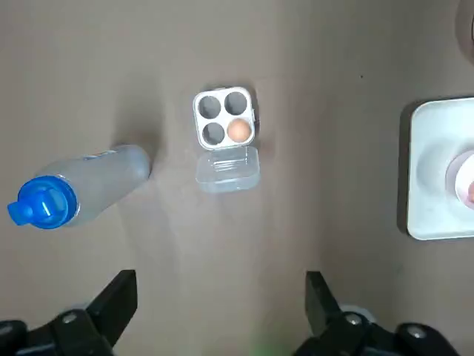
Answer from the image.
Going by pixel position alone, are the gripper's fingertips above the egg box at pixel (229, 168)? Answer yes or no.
no
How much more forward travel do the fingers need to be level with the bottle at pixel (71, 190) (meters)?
0.184 meters
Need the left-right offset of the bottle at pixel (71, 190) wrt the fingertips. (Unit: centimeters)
left by 19.3 centimeters
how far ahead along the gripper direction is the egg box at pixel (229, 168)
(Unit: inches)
14.9 inches
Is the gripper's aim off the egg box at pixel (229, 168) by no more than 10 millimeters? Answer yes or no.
no
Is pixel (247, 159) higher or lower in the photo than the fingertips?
higher
